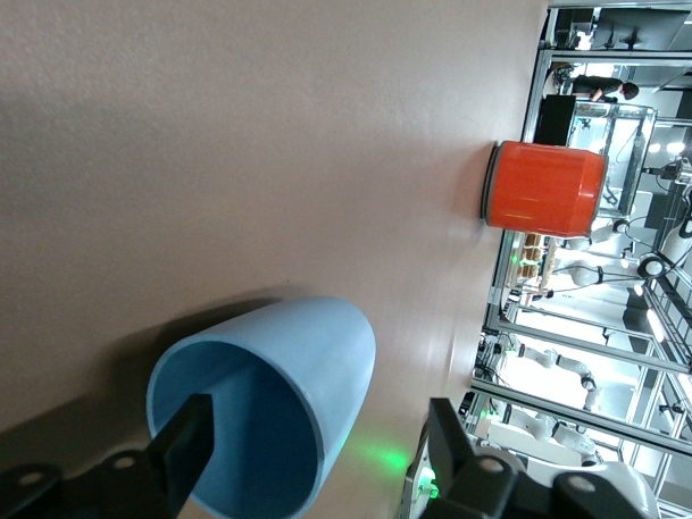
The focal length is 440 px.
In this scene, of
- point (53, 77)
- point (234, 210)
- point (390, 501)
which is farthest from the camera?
point (390, 501)

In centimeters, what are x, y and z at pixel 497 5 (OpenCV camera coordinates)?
(21.8, -36.7, 63.0)

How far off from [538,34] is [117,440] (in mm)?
1313

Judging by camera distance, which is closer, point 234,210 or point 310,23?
point 234,210

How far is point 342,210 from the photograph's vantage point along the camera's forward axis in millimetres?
303

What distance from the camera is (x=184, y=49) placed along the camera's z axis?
156mm

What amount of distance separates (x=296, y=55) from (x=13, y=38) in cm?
13.0

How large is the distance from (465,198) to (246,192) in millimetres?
564

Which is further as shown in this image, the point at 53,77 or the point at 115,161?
the point at 115,161

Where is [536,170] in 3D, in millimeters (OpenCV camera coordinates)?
(342, -159, 784)

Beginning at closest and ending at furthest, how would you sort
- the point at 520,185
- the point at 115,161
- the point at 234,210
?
1. the point at 115,161
2. the point at 234,210
3. the point at 520,185

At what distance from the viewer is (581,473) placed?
0.345ft

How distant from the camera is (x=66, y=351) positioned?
139 millimetres

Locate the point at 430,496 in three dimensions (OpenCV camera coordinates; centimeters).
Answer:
(15.7, 44.2, 81.1)

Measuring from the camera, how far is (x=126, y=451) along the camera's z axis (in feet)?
0.374

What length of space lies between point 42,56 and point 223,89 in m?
0.070

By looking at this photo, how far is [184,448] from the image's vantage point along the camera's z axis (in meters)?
0.128

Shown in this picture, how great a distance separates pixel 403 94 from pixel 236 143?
0.214 meters

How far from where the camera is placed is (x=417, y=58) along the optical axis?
0.376 meters

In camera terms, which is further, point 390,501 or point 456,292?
point 456,292

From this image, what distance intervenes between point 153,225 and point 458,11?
432 millimetres

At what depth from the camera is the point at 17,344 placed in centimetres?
12.5

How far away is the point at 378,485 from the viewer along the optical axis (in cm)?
56.3
